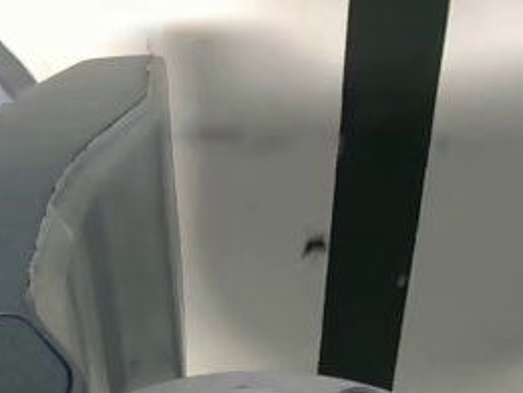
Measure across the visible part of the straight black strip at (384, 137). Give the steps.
Physical span ≈ 1.9 cm
Edge pixels: (341, 132), (429, 143)
Span in the image = √((429 − 341)² + (143 − 132)²) = 89 px
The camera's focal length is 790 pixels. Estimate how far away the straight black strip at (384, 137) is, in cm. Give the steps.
Distance = focal length × physical span ÷ span in the image = 790 × 1.9 ÷ 89 = 16.9 cm
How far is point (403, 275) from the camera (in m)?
0.192
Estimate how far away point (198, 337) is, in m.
0.217
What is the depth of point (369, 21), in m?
0.165
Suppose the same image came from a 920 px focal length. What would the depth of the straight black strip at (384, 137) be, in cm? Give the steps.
Distance = focal length × physical span ÷ span in the image = 920 × 1.9 ÷ 89 = 19.6 cm
